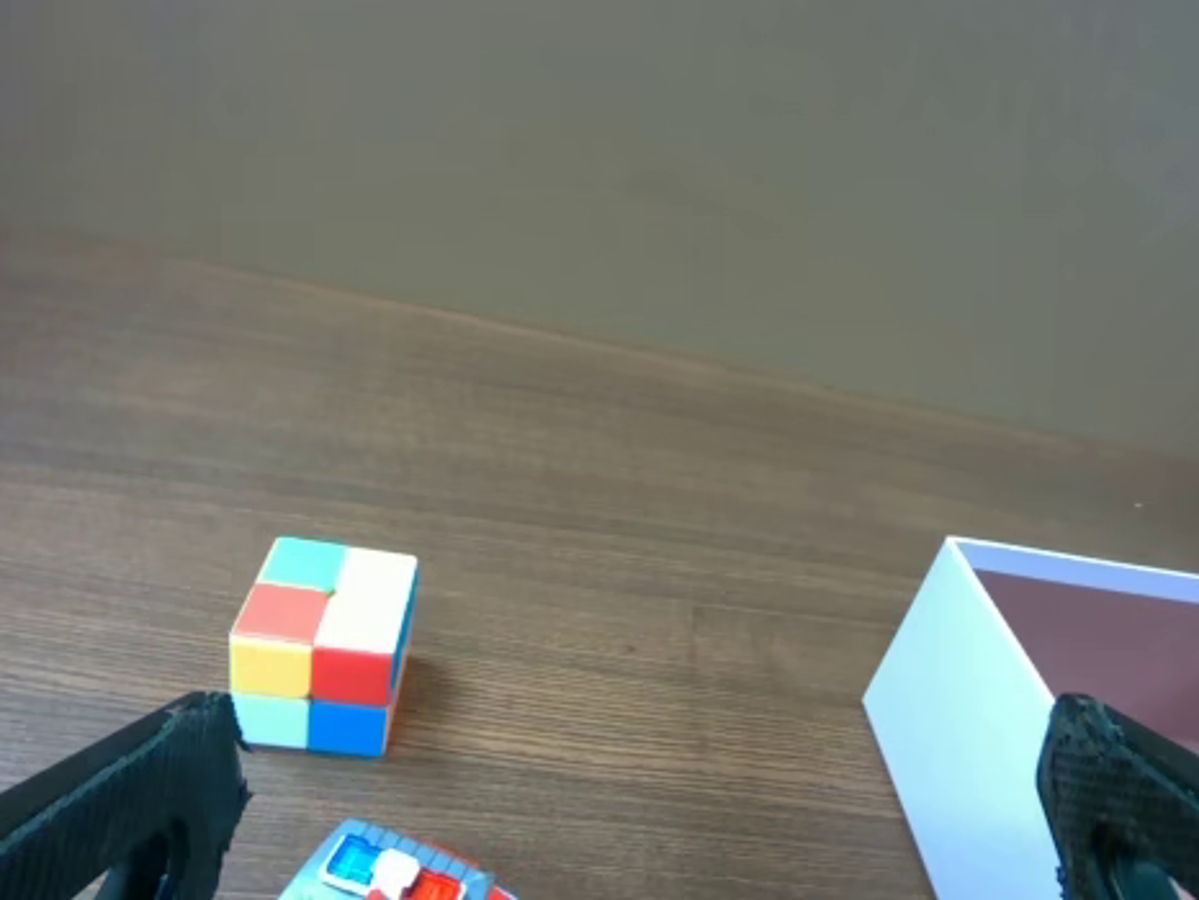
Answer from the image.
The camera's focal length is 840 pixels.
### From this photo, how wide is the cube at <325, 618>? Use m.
0.052 meters, roughly.

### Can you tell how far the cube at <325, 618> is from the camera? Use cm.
That's 26.2 centimeters.

